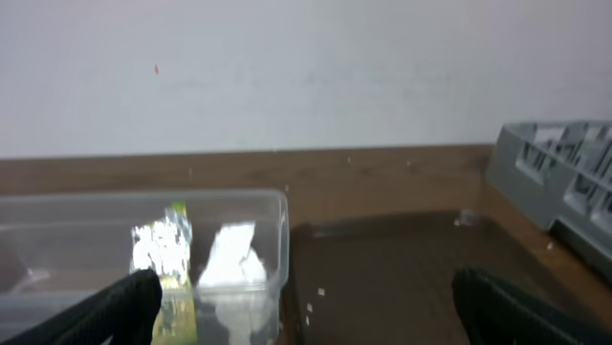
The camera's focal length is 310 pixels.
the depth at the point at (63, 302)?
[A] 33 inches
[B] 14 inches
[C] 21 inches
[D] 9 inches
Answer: [D] 9 inches
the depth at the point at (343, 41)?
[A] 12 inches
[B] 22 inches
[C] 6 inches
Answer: [B] 22 inches
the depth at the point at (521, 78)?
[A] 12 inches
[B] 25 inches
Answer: [B] 25 inches
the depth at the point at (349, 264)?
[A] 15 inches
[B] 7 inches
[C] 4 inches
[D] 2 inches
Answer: [A] 15 inches
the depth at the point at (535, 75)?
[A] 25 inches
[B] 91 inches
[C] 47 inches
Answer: [A] 25 inches
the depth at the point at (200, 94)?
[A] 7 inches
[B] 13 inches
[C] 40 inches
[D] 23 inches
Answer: [D] 23 inches
